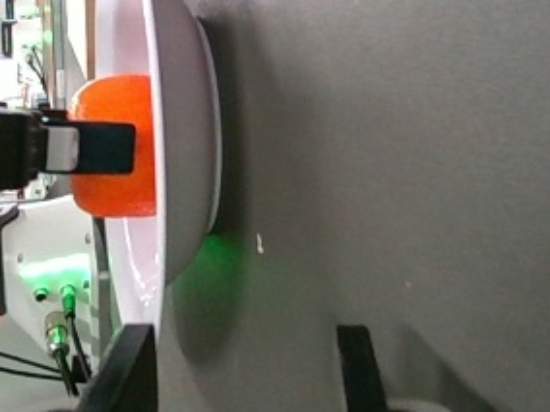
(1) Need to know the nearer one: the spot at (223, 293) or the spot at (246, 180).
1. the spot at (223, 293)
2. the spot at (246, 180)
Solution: 2.
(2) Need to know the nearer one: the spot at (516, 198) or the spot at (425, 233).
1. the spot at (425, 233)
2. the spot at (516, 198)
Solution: 2.
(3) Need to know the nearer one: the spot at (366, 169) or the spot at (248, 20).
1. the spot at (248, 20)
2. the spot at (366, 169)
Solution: 2.
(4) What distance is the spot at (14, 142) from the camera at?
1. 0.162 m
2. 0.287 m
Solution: 2.
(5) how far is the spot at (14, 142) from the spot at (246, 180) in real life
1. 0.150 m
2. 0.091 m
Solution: 2.
